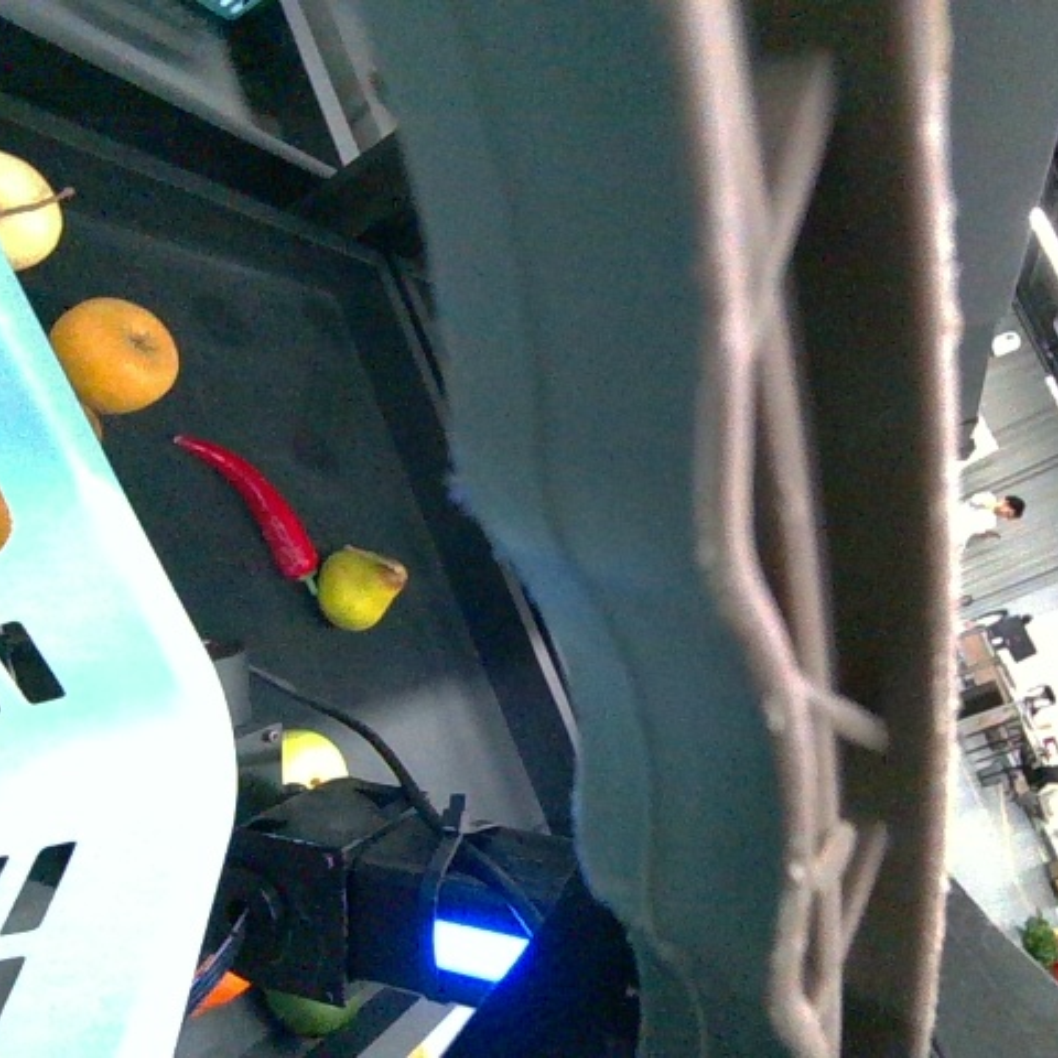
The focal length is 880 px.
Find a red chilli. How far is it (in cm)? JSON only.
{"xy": [263, 505], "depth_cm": 69.4}
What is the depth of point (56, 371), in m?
0.19
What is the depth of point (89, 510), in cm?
19.2
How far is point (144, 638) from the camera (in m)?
0.20
